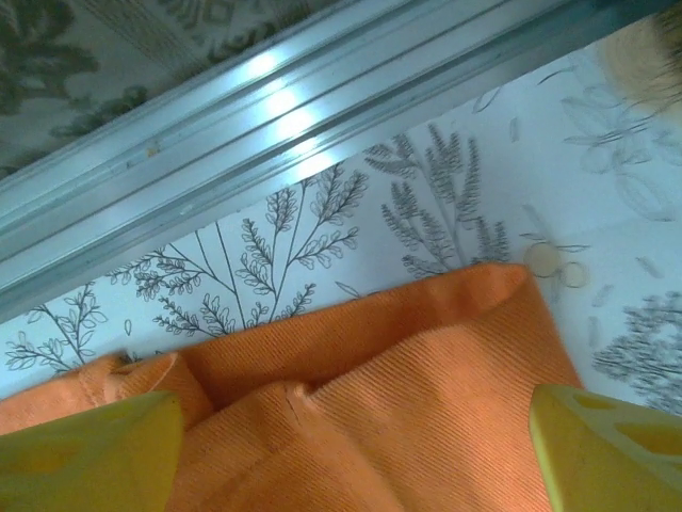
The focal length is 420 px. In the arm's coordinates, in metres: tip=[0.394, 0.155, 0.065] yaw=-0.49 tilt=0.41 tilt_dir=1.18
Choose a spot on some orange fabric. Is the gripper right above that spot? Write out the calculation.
Orange fabric: pixel (382, 402)
Spot straight below the gripper: (356, 370)
Gap right in the image ≈ 0.007 m
Gap up in the image ≈ -0.010 m
Image right, in the arm's axes = (cos(yaw), sin(yaw)) = (cos(-0.49), sin(-0.49)) = (0.882, -0.471)
Image up, in the arm's axes = (-sin(yaw), cos(yaw)) = (0.471, 0.882)
Move = gap right × image right + gap up × image up = 0.007 × (0.882, -0.471) + (-0.010) × (0.471, 0.882) = (0.001, -0.012) m
Target = tip + move = (0.394, 0.155) + (0.001, -0.012) = (0.395, 0.143) m
Length of the move = √(0.001² + (-0.012)²) = 0.012 m
Lined up (within 0.02 m)? 0.012 < 0.02, so yes
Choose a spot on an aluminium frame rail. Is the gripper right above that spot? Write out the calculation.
Aluminium frame rail: pixel (370, 68)
Spot straight below the gripper: (356, 370)
Gap right in the image ≈ 0.005 m
Gap up in the image ≈ 0.098 m
Image right, in the arm's axes = (cos(yaw), sin(yaw)) = (cos(-0.49), sin(-0.49)) = (0.882, -0.471)
Image up, in the arm's axes = (-sin(yaw), cos(yaw)) = (0.471, 0.882)
Move = gap right × image right + gap up × image up = 0.005 × (0.882, -0.471) + 0.098 × (0.471, 0.882) = (0.051, 0.084) m
Target = tip + move = (0.394, 0.155) + (0.051, 0.084) = (0.445, 0.239) m
Length of the move = √(0.051² + 0.084²) = 0.098 m
Lined up (within 0.02 m)? 0.098 ≥ 0.02, so no
